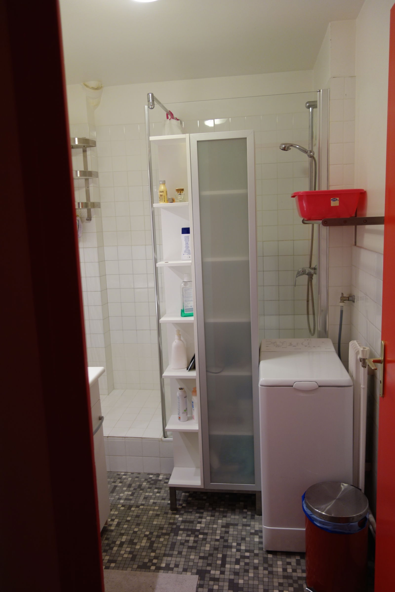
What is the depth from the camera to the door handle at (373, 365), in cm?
149.1
